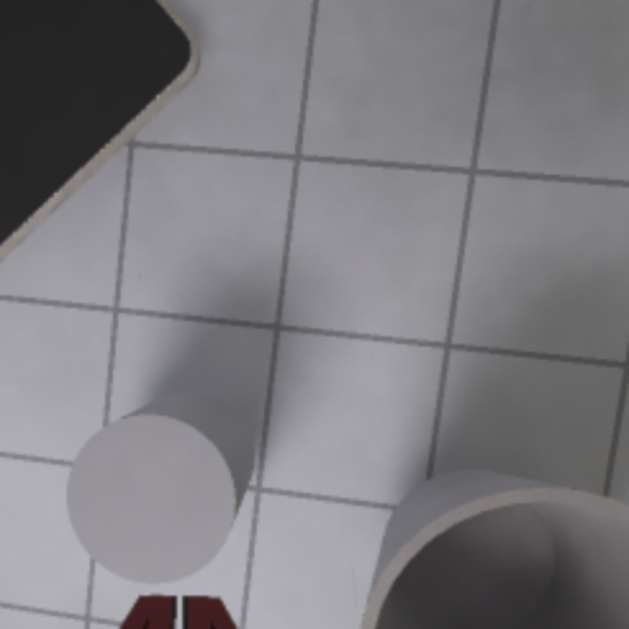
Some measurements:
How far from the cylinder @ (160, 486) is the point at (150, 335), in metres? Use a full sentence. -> The real-world distance between the point at (150, 335) and the cylinder @ (160, 486) is approximately 0.07 m.
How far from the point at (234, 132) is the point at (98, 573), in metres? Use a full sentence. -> The real-world distance between the point at (98, 573) and the point at (234, 132) is approximately 0.15 m.
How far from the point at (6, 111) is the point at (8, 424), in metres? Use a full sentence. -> The real-world distance between the point at (8, 424) and the point at (6, 111) is approximately 0.10 m.
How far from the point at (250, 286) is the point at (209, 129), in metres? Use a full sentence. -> The real-world distance between the point at (209, 129) and the point at (250, 286) is approximately 0.05 m.
